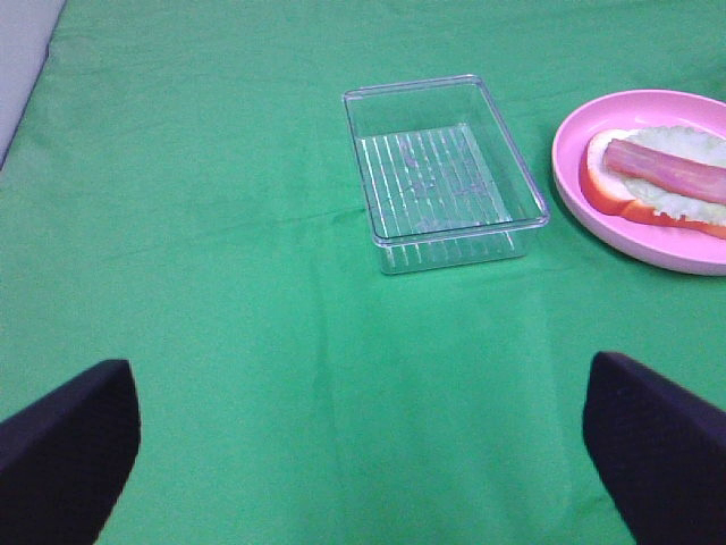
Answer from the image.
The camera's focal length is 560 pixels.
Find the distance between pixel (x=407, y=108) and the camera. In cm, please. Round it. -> 54cm.
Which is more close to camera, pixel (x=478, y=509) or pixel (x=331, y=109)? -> Pixel (x=478, y=509).
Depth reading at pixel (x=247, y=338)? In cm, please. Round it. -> 41cm.
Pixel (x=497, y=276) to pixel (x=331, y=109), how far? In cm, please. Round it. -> 26cm.
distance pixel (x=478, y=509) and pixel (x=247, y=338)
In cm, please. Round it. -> 19cm.
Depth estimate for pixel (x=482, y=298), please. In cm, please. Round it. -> 43cm.
